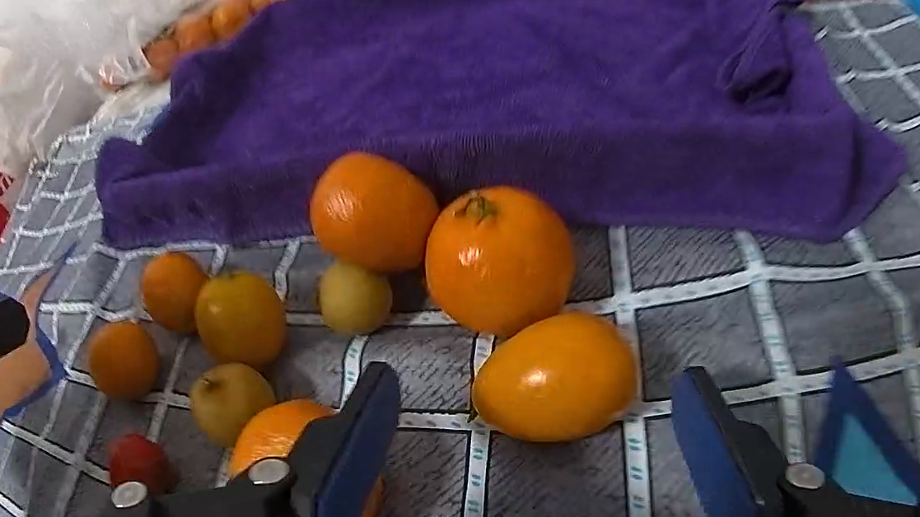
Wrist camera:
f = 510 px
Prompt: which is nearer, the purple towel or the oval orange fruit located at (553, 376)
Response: The oval orange fruit is closest.

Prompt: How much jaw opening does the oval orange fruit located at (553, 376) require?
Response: Best guess: 1.7 in.

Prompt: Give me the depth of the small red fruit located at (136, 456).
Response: Its depth is about 4.6 in.

